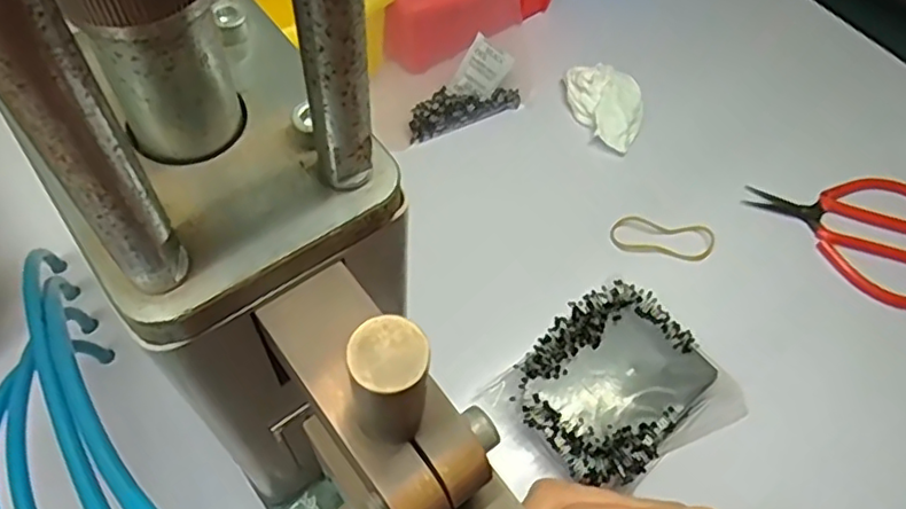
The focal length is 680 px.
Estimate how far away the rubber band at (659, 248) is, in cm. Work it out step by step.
Edges: (609, 230), (714, 246)
Physical size ≈ 5.9 cm
Size in pixels = √((714 − 609)² + (246 − 230)²) = 106 px
Depth = focal length × physical size ÷ size in pixels = 680 × 5.9 ÷ 106 = 37.8 cm
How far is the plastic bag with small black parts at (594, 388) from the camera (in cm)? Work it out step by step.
Edges: (495, 468), (693, 334)
Physical size ≈ 11.1 cm
Size in pixels = √((693 − 495)² + (468 − 334)²) = 239 px
Depth = focal length × physical size ÷ size in pixels = 680 × 11.1 ÷ 239 = 31.6 cm
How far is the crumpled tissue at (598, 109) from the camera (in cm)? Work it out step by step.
Edges: (608, 65), (608, 147)
Physical size ≈ 5.0 cm
Size in pixels = 147 − 65 = 82 px
Depth = focal length × physical size ÷ size in pixels = 680 × 5.0 ÷ 82 = 41.5 cm
